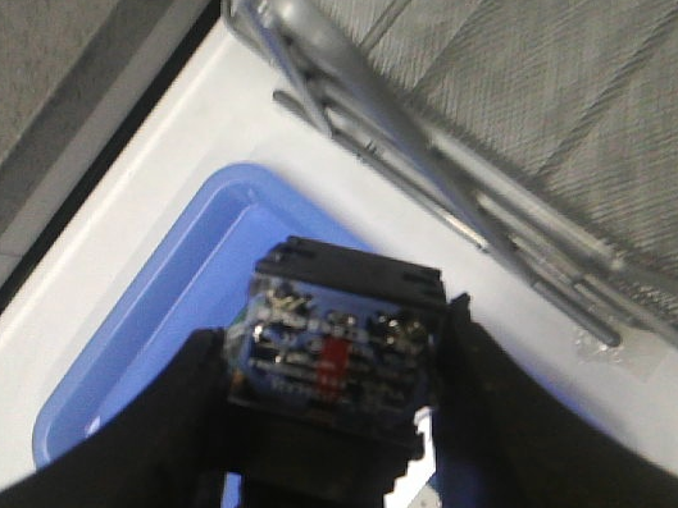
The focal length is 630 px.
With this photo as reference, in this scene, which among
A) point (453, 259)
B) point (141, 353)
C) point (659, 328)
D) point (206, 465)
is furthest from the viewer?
point (141, 353)

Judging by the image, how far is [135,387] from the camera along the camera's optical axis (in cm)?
46.0

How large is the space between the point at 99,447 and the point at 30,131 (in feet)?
1.318

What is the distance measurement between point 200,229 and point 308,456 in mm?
356

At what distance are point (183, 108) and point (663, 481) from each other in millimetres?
470

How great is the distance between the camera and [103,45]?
16.56 inches

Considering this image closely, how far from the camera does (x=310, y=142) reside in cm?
45.3

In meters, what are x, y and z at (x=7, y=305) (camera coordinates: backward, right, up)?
(-0.514, -0.269, -0.041)

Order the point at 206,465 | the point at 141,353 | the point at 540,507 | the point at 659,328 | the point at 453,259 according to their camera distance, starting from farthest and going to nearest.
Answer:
1. the point at 141,353
2. the point at 453,259
3. the point at 659,328
4. the point at 206,465
5. the point at 540,507

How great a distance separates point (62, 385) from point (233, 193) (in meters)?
0.180

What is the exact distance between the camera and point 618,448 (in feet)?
0.254

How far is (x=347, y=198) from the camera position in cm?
44.0

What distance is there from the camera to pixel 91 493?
0.068m

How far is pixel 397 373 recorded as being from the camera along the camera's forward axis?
0.337 ft

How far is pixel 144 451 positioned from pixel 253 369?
3.0 centimetres

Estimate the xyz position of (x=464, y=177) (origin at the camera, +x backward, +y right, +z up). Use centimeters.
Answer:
(-24.2, 4.8, 3.0)

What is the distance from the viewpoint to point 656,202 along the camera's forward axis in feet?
0.774

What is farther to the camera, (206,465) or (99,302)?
(99,302)

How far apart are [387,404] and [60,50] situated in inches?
15.96

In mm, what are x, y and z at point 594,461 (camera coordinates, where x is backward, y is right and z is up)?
(-74, 29, -24)

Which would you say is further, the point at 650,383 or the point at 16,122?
the point at 16,122

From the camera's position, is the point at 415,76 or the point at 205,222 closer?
the point at 415,76

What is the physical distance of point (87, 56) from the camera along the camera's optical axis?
0.417 metres
